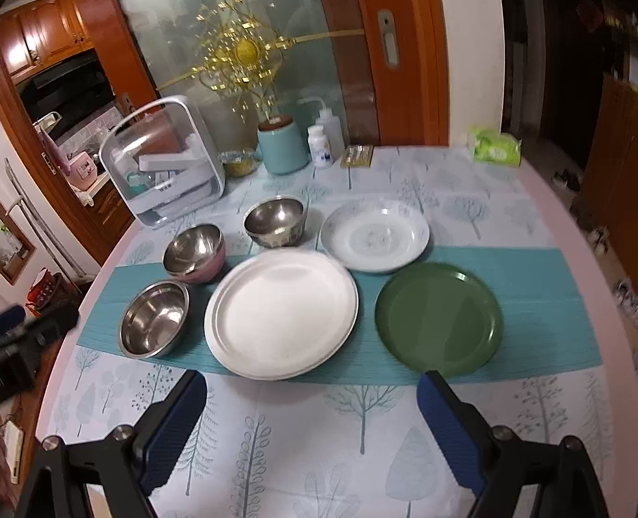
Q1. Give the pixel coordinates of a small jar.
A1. (241, 161)

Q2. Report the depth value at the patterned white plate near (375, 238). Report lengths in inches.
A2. approx. 18.6 in

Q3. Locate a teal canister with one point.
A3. (282, 148)

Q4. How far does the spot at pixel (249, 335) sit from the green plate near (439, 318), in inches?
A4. approx. 10.6 in

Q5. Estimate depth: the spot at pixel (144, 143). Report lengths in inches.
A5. approx. 21.9 in

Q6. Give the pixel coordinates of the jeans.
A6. I don't see any jeans in this image.

